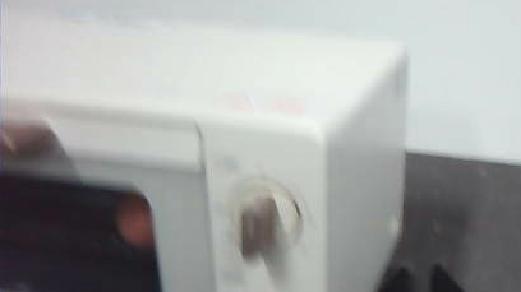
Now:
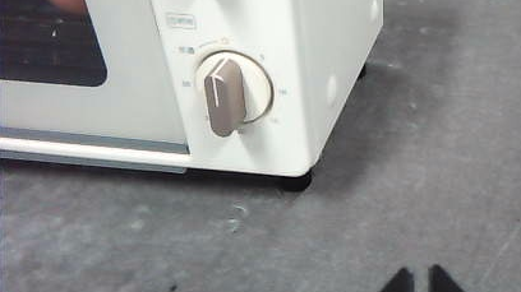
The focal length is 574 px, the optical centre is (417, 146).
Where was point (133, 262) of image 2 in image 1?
out of view
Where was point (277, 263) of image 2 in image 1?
out of view
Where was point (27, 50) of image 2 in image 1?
[103, 287]
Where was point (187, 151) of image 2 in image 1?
out of view
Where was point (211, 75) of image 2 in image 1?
out of view
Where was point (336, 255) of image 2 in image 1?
out of view
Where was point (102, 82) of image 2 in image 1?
out of view
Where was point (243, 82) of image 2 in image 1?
out of view
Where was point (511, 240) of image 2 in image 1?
out of view
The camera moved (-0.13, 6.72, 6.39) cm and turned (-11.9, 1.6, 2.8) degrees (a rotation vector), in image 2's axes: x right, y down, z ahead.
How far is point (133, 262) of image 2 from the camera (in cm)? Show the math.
Same point in image 1: out of view, so can't triangulate
Depth ≈ 28.2 cm
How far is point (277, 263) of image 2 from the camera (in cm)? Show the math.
Same point in image 1: out of view, so can't triangulate
Depth ≈ 28.4 cm
